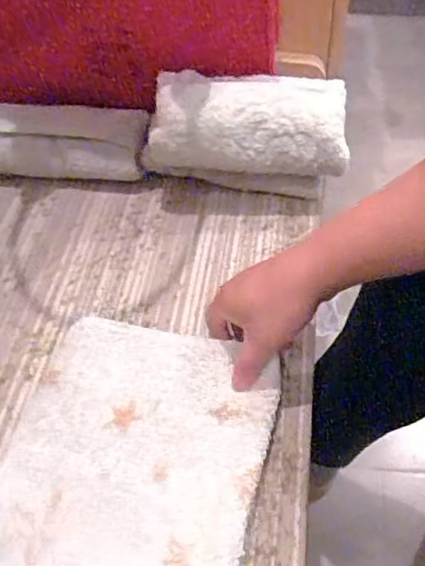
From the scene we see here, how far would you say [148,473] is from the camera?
35.1cm

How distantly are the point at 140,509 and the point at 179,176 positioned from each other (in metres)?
0.34

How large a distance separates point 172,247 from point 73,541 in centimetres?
27.3

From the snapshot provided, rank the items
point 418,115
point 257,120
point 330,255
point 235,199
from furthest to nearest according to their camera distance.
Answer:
point 418,115, point 235,199, point 257,120, point 330,255

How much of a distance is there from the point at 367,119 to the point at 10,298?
3.766ft

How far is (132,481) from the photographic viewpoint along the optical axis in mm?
348

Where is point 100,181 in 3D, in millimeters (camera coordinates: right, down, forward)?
(-108, -97, 573)

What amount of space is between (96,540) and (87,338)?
0.15 m

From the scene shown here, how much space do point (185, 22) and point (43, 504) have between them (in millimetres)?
423

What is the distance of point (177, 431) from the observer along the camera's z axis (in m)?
0.37

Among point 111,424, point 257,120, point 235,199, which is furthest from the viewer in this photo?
point 235,199

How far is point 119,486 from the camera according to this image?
1.140 feet

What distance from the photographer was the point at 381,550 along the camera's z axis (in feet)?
2.25

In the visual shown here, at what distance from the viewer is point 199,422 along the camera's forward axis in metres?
0.38

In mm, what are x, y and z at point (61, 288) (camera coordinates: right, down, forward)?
(-128, 9, 489)

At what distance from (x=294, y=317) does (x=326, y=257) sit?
0.04 m

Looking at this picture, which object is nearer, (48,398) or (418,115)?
(48,398)

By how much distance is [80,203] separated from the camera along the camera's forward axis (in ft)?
1.83

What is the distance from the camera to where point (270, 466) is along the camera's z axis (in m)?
0.36

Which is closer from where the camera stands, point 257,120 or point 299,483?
point 299,483

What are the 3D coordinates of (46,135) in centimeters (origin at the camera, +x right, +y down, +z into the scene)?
(-15.4, -13.5, 55.7)

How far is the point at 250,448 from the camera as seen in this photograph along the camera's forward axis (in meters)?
0.35

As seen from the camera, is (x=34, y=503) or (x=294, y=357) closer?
(x=34, y=503)
